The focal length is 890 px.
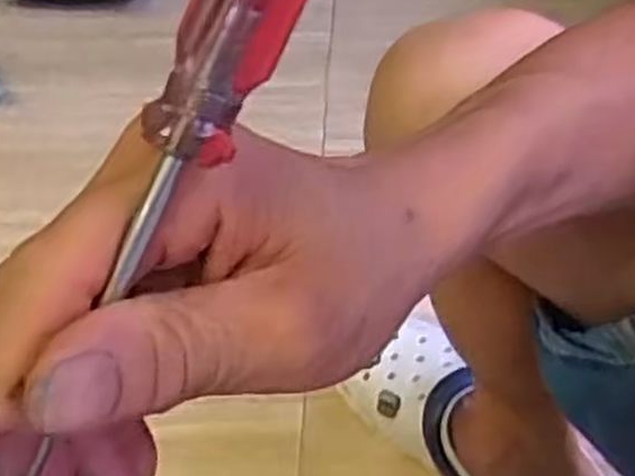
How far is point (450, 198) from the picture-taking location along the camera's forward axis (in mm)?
255

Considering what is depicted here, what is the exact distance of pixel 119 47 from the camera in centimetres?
112.3

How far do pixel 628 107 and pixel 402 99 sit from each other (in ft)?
0.461

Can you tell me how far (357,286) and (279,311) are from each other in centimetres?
2.3

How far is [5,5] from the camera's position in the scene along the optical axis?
1127 millimetres

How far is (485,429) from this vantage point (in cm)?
66.4

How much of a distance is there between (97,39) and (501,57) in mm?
836

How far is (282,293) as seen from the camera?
0.201m

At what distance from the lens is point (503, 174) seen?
0.875ft

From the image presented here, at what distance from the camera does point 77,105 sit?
3.451 ft

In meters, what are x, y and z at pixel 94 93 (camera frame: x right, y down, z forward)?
(-0.267, -0.173, 1.056)

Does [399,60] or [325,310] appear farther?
[399,60]

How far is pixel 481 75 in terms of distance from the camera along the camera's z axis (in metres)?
0.391

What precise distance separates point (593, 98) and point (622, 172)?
0.101ft

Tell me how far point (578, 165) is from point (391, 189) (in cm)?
8.4

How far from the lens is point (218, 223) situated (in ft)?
0.648

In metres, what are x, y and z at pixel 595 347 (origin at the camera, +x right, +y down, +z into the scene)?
(0.139, 0.054, 0.446)

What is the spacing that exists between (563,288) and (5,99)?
818 millimetres

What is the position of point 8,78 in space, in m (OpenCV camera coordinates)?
(-0.380, -0.197, 1.086)
